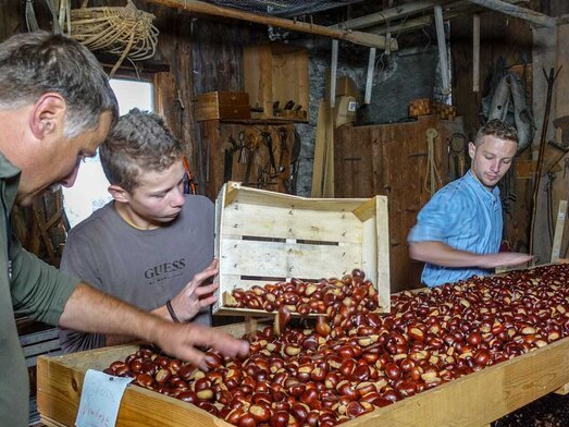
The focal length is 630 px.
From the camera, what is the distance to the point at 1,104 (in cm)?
144

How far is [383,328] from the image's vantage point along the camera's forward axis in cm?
225

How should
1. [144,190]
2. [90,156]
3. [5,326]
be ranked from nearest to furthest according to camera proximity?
[5,326] < [90,156] < [144,190]

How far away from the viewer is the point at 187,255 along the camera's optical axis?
2.76 m

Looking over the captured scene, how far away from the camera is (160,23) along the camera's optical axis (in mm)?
6036

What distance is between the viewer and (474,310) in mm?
2666

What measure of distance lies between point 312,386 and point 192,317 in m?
0.85

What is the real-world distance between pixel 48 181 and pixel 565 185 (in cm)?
650

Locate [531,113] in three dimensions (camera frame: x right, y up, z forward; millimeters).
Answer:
(2778, 1117, 7158)

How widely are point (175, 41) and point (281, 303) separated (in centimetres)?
440

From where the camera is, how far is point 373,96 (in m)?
7.87

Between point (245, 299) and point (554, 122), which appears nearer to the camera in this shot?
point (245, 299)

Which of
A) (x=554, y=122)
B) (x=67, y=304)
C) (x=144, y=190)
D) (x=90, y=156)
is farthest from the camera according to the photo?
(x=554, y=122)

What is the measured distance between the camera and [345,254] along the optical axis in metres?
2.67

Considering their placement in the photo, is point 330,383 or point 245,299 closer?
point 330,383

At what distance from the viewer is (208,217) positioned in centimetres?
289

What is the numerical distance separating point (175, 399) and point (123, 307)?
1.67 feet

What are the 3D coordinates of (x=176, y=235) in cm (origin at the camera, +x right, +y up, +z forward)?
(-47, -10, 273)

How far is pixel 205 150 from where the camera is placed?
625 cm

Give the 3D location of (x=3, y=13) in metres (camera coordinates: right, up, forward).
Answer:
(-2.15, 1.53, 4.84)

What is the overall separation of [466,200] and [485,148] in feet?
1.09

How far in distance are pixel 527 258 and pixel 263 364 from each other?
85.4 inches

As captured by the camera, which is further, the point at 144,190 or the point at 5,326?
the point at 144,190
